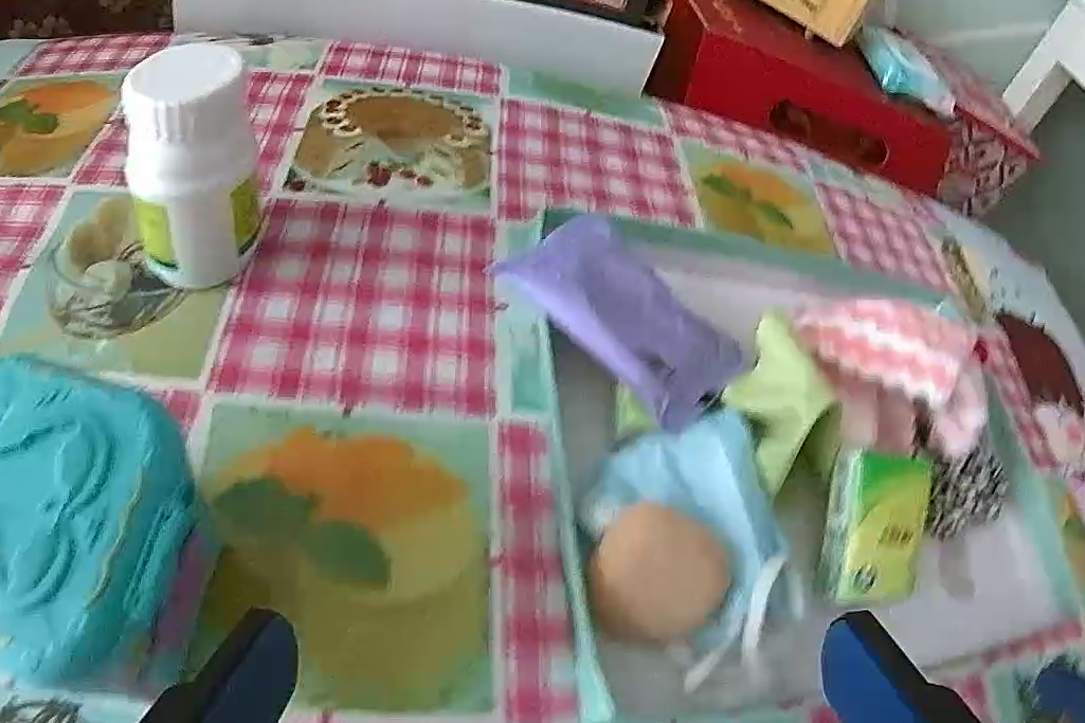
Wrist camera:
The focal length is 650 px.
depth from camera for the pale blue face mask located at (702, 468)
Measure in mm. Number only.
235

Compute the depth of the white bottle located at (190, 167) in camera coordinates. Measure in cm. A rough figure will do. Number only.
20

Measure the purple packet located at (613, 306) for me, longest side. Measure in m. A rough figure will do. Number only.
0.10

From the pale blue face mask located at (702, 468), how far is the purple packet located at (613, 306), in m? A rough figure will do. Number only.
0.07

